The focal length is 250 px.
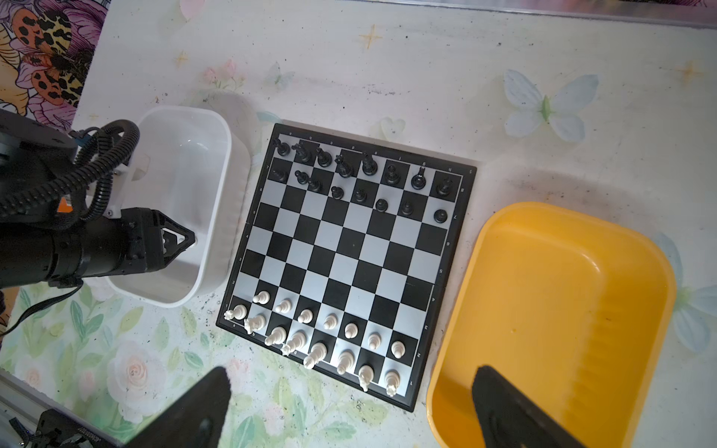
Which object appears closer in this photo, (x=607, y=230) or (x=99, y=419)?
(x=607, y=230)

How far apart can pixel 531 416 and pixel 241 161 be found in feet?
1.24

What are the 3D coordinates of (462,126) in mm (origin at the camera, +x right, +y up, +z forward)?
(146, 135, 330)

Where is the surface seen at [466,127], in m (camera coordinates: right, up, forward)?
(0.151, 0.133, 0.329)

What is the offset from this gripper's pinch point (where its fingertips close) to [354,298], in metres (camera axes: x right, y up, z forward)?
(0.005, -0.024, 0.225)

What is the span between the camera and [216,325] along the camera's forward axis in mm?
355

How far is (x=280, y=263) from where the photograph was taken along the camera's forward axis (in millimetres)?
344

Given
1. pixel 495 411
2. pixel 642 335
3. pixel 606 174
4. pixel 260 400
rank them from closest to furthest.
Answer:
pixel 495 411, pixel 642 335, pixel 606 174, pixel 260 400

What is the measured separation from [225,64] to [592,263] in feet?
1.89

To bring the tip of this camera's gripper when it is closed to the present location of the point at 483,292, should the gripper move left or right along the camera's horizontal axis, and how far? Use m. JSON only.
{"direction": "right", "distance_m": 0.159}

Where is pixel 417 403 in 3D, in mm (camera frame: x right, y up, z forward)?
(82, -192, 310)

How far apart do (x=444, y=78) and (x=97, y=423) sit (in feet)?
2.35

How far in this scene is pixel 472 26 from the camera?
341mm

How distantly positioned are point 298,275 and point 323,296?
0.04m

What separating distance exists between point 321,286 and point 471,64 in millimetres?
341

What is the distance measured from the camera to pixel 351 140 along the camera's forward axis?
342 millimetres

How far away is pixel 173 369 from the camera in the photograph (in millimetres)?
381

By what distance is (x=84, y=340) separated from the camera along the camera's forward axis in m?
0.42

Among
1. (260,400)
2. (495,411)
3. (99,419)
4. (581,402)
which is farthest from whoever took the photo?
(99,419)

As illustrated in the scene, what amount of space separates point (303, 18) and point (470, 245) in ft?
1.34

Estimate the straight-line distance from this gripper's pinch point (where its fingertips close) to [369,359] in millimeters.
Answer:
235

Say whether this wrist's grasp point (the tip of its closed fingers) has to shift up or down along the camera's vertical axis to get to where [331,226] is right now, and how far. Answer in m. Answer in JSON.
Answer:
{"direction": "up", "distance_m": 0.062}

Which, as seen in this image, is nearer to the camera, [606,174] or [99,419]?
[606,174]

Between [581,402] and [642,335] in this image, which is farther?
[581,402]

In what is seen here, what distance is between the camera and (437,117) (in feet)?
1.11

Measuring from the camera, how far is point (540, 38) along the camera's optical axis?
1.058ft

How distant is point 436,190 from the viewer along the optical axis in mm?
312
